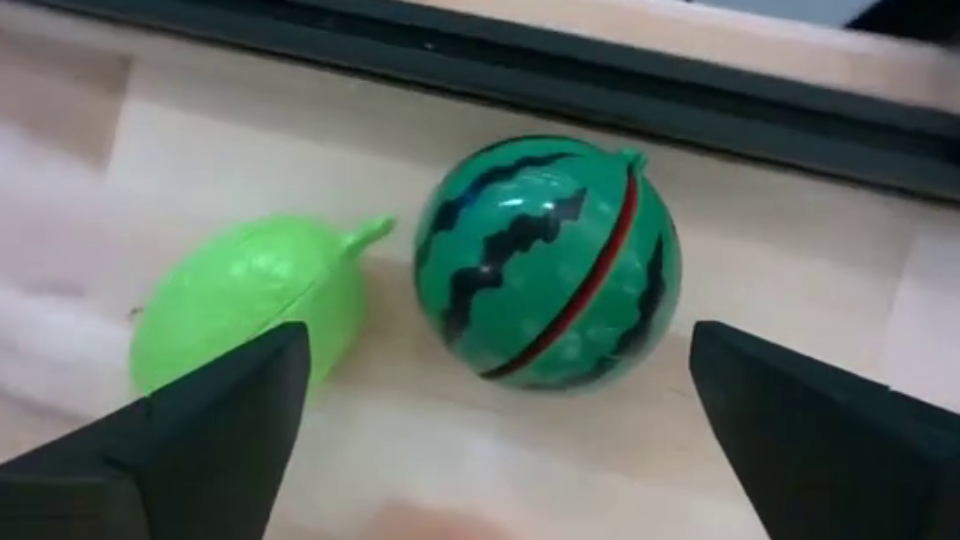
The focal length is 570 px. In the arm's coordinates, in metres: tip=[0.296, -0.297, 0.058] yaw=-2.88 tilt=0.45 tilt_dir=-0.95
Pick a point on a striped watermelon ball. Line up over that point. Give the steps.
Striped watermelon ball: at (549, 263)
Spot straight below the gripper: (524, 337)
Offset right in the picture ≈ 0.006 m
Offset up in the picture ≈ 0.016 m
Picture right, in the arm's axes = (cos(yaw), sin(yaw)) = (cos(-2.88), sin(-2.88)) = (-0.966, -0.259)
Picture up, in the arm's axes = (-sin(yaw), cos(yaw)) = (0.259, -0.966)
Move = offset right * picture right + offset up * picture up = 0.006 * (-0.966, -0.259) + 0.016 * (0.259, -0.966) = (-0.002, -0.017) m
Target = tip + move = (0.296, -0.297) + (-0.002, -0.017) = (0.294, -0.314) m
Length of the move = sqrt((-0.002)^2 + (-0.017)^2) = 0.017 m
Lined up to begin with (within 0.02 m)? 0.017 < 0.02, so yes
